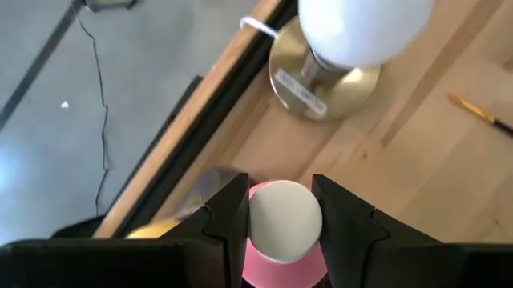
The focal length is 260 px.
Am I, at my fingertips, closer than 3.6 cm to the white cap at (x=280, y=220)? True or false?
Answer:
true
